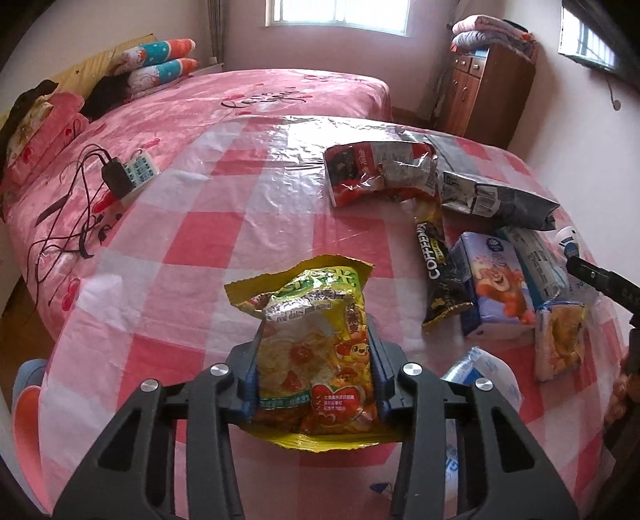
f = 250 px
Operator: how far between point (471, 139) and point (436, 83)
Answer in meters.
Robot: About 1.046 meters
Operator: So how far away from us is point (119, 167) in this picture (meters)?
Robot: About 0.293 meters
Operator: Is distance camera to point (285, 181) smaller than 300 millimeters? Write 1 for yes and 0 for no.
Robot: 1
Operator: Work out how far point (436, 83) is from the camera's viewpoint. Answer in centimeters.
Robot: About 158.8 centimeters
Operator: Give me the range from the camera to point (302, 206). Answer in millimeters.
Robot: About 194 millimeters
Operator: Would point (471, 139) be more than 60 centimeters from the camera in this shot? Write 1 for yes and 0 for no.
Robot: 1
